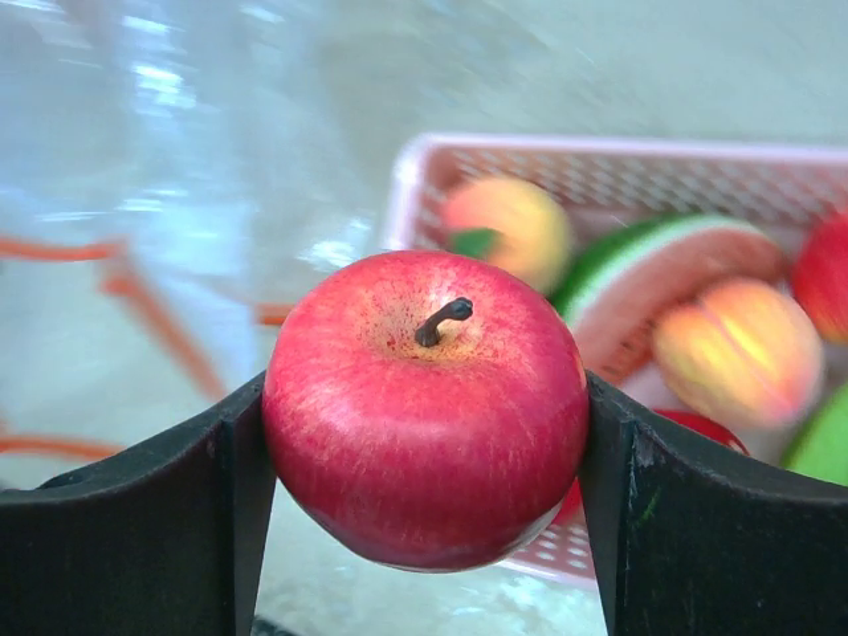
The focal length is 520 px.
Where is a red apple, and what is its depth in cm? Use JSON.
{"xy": [425, 437], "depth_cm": 9.9}
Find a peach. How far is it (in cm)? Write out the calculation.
Position in the image: (737, 351)
Edges: (704, 293), (782, 427)
Size in the image = √((782 − 704)² + (427 − 293)²) = 155 px
Real size ≈ 7.0 cm
Distance from the camera = focal length × real size ÷ size in the image = 520 × 7.0 ÷ 155 = 23.5 cm
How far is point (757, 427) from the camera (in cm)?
23.7
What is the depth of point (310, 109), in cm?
39.3
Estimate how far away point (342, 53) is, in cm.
39.2
